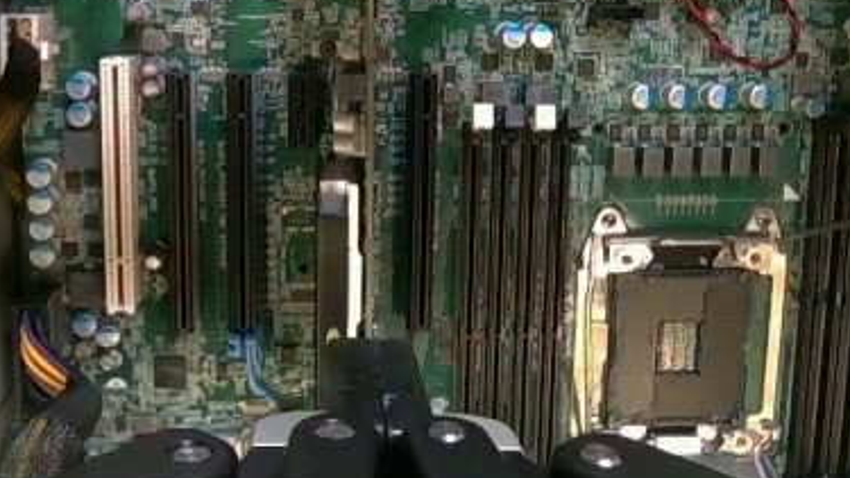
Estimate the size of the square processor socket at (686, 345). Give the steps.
True span: about 5.8 cm
Opposite edges: (686, 270), (686, 424)
Apparent span = 424 - 270 = 154 px
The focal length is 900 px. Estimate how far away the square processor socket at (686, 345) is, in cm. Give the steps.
Depth = focal length * true span / apparent span = 900 * 5.8 / 154 = 33.9 cm
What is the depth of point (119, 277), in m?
0.30
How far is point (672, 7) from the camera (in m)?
0.30
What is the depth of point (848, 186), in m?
0.31
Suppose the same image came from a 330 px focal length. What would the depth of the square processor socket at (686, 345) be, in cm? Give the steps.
Depth = focal length * true span / apparent span = 330 * 5.8 / 154 = 12.4 cm
